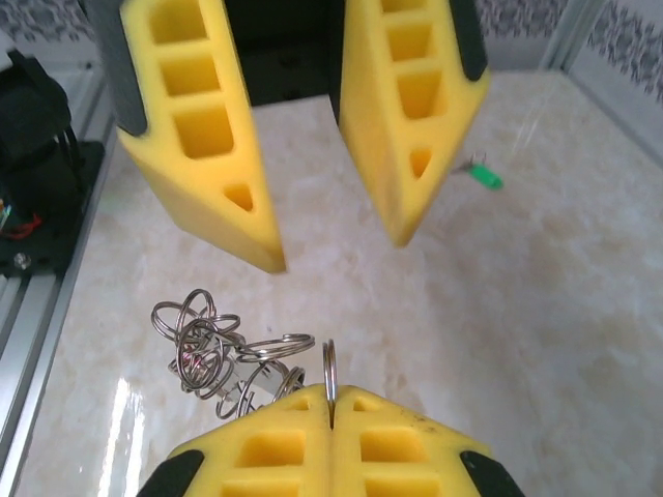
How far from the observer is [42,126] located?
0.351 m

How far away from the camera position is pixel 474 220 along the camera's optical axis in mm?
456

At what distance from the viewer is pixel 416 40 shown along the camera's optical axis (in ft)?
0.295

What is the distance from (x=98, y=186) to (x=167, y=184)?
445 millimetres

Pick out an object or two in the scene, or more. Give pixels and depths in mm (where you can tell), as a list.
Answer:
- green-tagged key (482, 176): 501 mm
- keyring (328, 376)

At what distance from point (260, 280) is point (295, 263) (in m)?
0.039

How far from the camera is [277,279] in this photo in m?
0.391

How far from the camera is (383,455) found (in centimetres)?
7.3

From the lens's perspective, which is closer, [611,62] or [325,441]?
[325,441]

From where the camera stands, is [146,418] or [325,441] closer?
[325,441]

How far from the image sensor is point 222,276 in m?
0.389

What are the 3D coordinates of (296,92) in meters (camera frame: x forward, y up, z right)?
(0.144, 0.057, -0.012)

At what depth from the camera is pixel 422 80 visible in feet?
0.288

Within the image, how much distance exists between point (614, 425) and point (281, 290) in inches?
11.68

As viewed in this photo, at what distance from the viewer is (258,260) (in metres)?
0.091

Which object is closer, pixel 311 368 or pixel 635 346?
pixel 311 368

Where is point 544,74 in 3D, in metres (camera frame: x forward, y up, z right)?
(0.693, 0.307, 0.365)

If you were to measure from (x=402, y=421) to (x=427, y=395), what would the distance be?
10.85 inches
